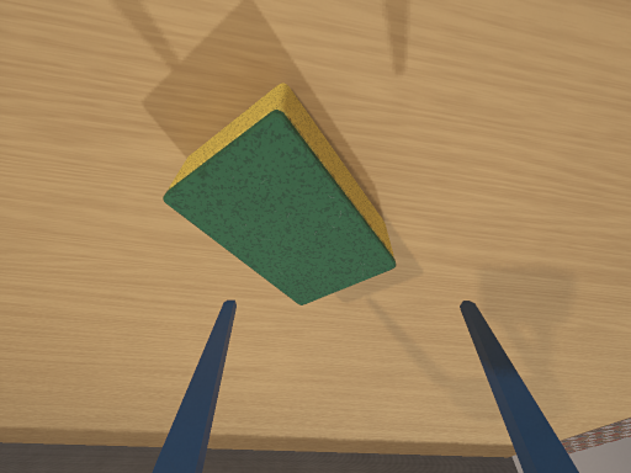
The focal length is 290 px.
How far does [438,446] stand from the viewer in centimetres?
68.9

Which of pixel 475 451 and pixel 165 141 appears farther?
pixel 475 451

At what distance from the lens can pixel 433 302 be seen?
277 millimetres

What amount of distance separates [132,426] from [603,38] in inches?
30.74

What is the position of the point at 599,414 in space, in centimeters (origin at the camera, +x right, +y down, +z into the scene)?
(50.6, 31.7, 52.5)

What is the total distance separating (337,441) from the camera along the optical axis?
64.9cm

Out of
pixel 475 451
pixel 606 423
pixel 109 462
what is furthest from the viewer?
pixel 475 451

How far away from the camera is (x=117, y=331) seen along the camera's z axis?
0.31 m

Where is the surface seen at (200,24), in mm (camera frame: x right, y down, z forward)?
(-50, -92, 128)

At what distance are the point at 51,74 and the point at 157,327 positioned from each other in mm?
240

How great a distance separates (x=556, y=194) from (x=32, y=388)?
653 millimetres

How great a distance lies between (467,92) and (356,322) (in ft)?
0.73

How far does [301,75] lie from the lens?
0.14m

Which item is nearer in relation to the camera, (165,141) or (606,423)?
(165,141)

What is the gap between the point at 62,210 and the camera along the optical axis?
198 mm

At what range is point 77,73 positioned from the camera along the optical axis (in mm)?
141

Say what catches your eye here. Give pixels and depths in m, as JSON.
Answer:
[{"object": "sponge", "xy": [284, 202], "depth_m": 0.144}]

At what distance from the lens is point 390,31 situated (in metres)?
0.13
